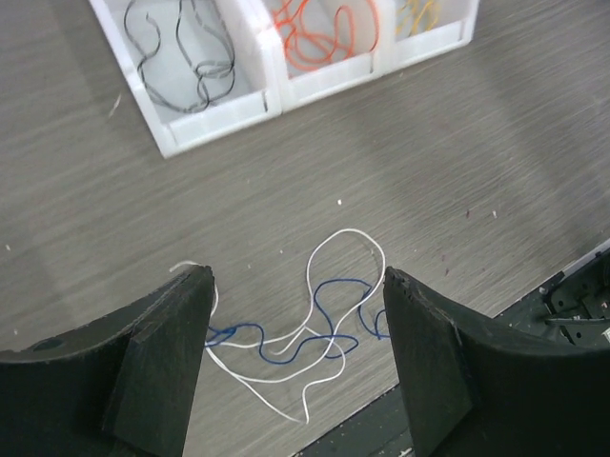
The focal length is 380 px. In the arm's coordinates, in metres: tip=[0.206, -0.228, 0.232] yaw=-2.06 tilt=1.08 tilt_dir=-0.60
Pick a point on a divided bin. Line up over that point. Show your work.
Divided bin: pixel (197, 69)
Spot straight below the gripper: (252, 292)
Offset right in the image ≈ -0.063 m
Offset up in the image ≈ 0.225 m
Image right, in the arm's axes = (cos(yaw), sin(yaw)) = (cos(-2.06), sin(-2.06)) = (-0.470, -0.883)
Image up, in the arm's axes = (-sin(yaw), cos(yaw)) = (0.883, -0.470)
Move = offset right · image right + offset up · image up = -0.063 · (-0.470, -0.883) + 0.225 · (0.883, -0.470) = (0.228, -0.050) m
New position = tip + move = (0.206, -0.228) + (0.228, -0.050) = (0.434, -0.278) m
Length of the move = √(0.228² + (-0.050)²) = 0.233 m
Lined up before the move (within 0.02 m)? 0.233 ≥ 0.02, so no
